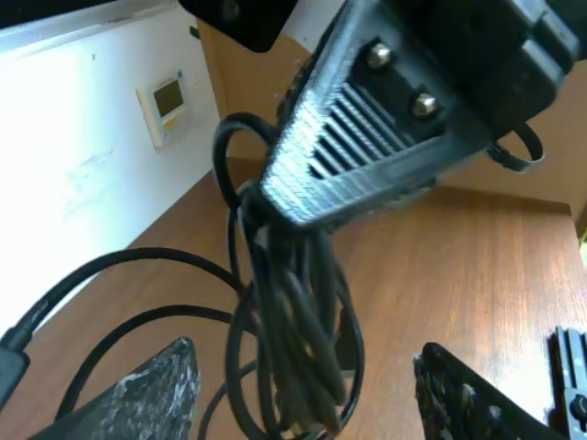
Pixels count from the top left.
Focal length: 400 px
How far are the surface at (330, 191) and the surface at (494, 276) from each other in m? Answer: 0.631 m
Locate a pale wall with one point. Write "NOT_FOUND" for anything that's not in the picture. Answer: (47, 147)
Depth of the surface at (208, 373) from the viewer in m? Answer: 0.549 m
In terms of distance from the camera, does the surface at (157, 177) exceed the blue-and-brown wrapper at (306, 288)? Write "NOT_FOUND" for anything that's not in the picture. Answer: NOT_FOUND
